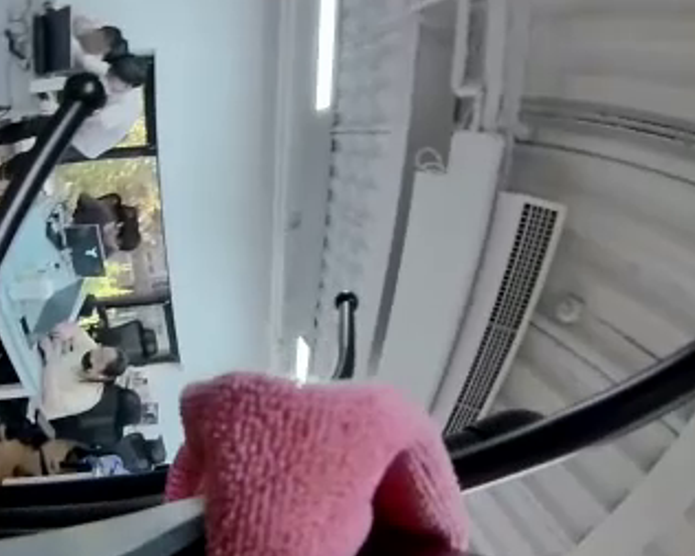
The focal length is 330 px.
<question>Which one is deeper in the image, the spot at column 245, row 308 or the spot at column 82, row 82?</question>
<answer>It's the spot at column 245, row 308.</answer>
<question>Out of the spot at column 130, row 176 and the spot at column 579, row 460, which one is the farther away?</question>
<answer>The spot at column 130, row 176 is more distant.</answer>
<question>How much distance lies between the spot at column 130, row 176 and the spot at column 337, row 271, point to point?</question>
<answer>They're about 2.27 meters apart.</answer>
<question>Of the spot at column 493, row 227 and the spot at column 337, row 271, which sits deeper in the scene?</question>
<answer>It's the spot at column 337, row 271.</answer>
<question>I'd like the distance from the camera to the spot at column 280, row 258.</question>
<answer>Somewhere near 2.96 meters.</answer>
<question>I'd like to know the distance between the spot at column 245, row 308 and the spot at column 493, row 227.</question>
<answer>It's about 2.99 meters.</answer>
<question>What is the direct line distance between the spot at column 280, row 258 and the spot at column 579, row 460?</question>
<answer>Roughly 2.58 meters.</answer>
